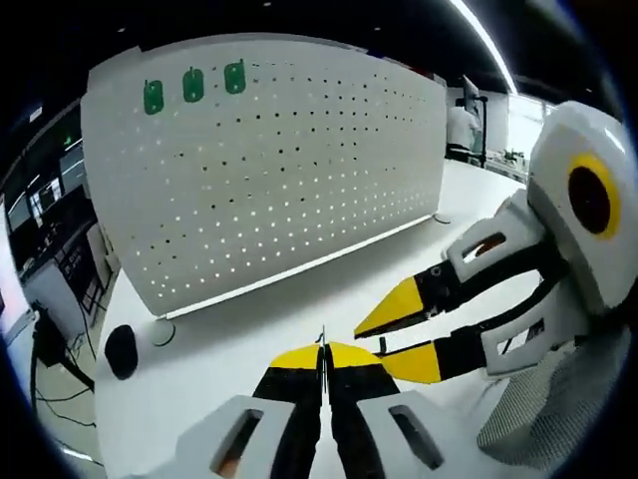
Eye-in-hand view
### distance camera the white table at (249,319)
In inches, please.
11.1 in

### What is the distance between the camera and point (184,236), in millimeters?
241 mm

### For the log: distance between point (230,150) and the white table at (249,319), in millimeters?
233 mm

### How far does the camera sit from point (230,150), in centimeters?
22.7 cm

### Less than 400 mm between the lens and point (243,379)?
yes

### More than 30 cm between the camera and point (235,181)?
no

